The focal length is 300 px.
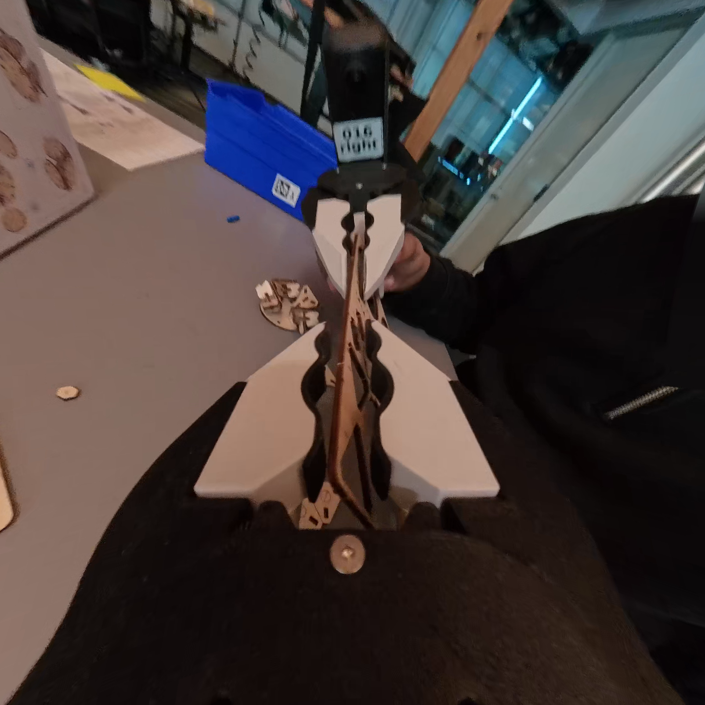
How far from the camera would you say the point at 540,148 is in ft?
10.138

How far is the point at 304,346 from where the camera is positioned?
0.367ft

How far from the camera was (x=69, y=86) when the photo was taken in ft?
1.359

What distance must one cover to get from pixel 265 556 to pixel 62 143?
359mm

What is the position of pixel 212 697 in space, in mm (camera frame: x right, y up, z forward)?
(-17, -43, 37)

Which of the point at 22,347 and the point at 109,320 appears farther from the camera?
the point at 109,320

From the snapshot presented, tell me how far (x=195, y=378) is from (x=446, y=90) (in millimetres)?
3000

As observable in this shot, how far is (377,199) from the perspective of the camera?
0.729ft

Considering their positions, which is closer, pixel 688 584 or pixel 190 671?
pixel 190 671

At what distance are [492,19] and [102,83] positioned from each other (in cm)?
275.9

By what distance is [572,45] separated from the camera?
11.523 ft

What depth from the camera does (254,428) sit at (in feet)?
0.256

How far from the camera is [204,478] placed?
6.6cm

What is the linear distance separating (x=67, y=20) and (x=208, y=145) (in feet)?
6.533

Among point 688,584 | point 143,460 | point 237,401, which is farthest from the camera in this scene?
point 688,584

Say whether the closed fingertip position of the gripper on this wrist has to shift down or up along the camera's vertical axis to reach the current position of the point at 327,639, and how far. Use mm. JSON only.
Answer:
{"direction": "down", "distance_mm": 54}

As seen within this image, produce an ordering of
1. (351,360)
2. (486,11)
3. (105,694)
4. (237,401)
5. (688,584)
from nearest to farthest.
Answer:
(105,694)
(237,401)
(351,360)
(688,584)
(486,11)

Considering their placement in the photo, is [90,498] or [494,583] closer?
[494,583]

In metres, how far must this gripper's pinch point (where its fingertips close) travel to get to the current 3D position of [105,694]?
0.133

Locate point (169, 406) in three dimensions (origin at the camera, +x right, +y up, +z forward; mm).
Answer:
(-117, -35, 190)

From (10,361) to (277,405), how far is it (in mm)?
185

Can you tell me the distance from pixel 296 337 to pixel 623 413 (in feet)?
0.979

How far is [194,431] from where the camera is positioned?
3.03 inches

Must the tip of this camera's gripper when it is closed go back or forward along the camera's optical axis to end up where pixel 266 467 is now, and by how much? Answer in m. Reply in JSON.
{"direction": "back", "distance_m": 0.084}

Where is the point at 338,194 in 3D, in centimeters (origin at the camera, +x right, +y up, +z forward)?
(-1.1, 12.4, 23.2)

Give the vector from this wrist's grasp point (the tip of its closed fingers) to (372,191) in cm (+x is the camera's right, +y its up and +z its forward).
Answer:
(1.6, 11.1, 7.8)

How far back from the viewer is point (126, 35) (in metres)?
1.668
